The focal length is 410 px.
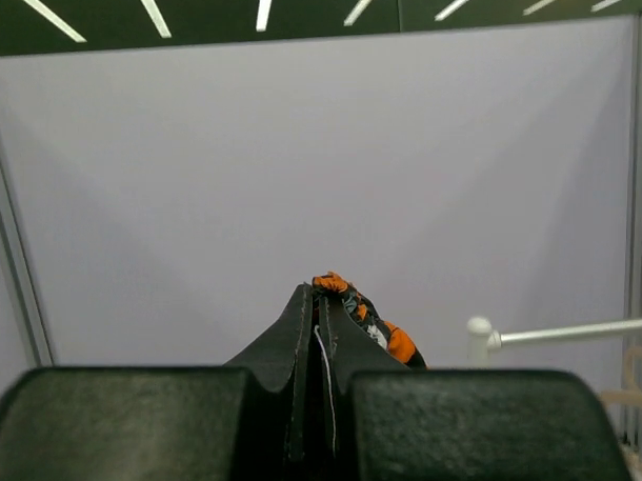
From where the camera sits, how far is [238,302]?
0.75m

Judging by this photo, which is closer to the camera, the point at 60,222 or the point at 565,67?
the point at 60,222

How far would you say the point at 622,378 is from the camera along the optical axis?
3.085ft

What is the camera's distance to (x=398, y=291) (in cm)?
79.6

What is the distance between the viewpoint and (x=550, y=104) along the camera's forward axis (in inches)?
30.71

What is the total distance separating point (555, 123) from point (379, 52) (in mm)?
374

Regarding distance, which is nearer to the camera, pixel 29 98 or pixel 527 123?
pixel 29 98

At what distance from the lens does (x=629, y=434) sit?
0.95m

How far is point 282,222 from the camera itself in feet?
2.41

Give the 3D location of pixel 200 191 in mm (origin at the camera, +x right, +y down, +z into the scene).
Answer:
(-206, -84, 703)

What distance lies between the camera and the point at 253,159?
70.9cm

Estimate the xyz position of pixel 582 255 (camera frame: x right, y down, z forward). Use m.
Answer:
(0.549, 0.031, 0.847)

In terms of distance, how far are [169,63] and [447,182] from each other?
527 millimetres

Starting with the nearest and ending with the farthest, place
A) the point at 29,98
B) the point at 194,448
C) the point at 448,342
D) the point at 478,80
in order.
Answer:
the point at 194,448 < the point at 29,98 < the point at 478,80 < the point at 448,342

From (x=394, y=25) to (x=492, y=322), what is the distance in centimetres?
67.8

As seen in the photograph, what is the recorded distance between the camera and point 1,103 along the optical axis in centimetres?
63.5
